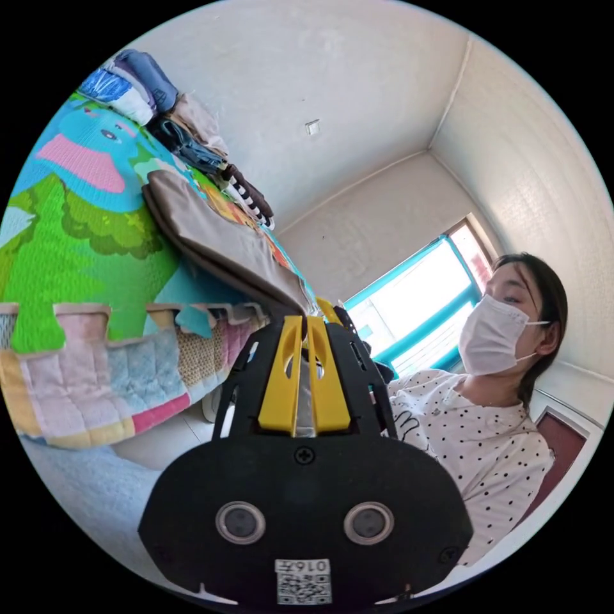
closest between pixel x=421, y=352 and pixel x=252, y=200	pixel x=252, y=200
lens-to-pixel x=323, y=248 distance	199 cm
lens-to-pixel x=180, y=295 distance	17 cm
depth reading for pixel x=462, y=267	189 cm
distance from camera to pixel x=352, y=291	201 cm
3D dist pixel x=421, y=352 to pixel x=352, y=291	138 cm
